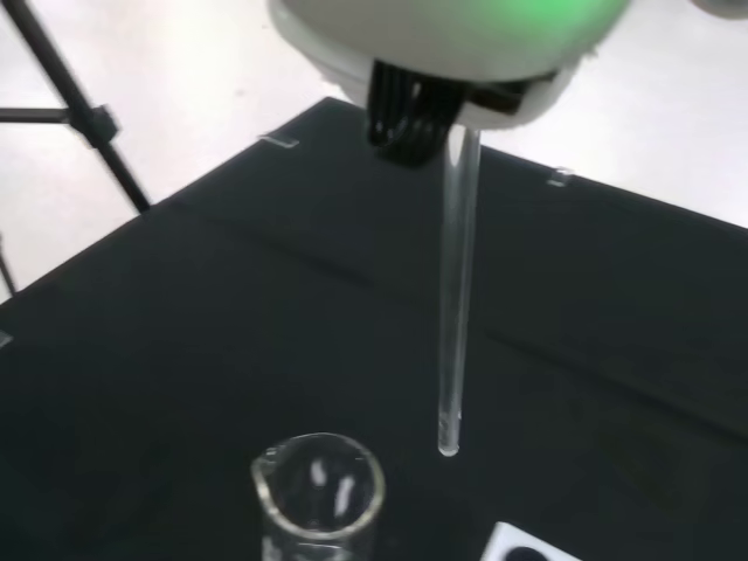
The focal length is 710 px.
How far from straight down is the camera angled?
51 deg

